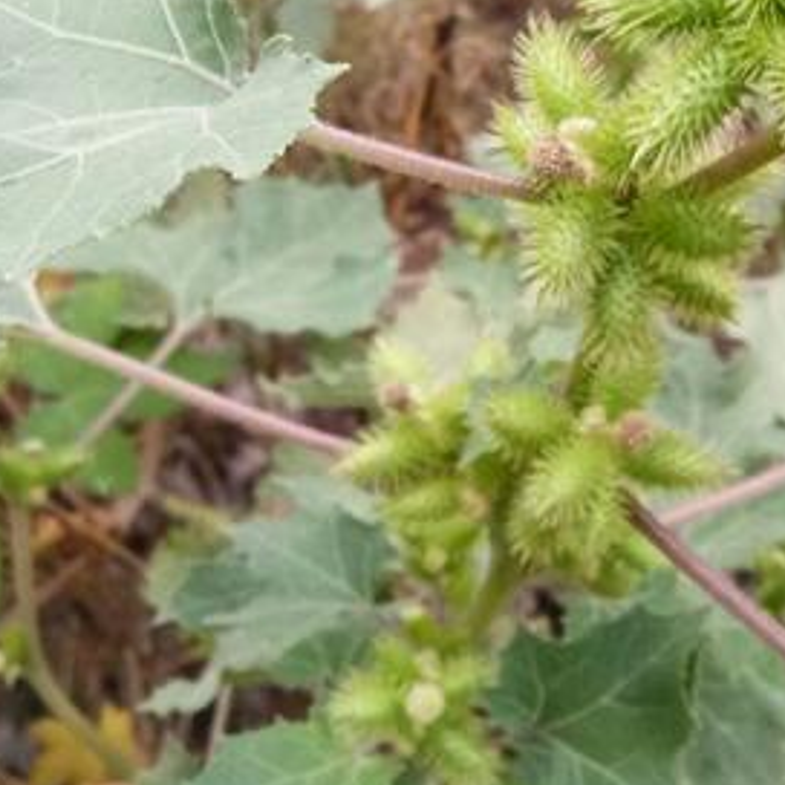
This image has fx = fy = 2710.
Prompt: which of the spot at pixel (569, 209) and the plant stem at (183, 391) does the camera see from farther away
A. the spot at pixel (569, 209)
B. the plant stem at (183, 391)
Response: B. the plant stem at (183, 391)

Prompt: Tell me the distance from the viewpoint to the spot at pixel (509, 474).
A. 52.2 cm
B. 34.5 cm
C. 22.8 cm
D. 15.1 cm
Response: B. 34.5 cm

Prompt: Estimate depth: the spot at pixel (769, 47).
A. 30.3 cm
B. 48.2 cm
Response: A. 30.3 cm

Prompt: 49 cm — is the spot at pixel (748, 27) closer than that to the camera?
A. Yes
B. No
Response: A. Yes

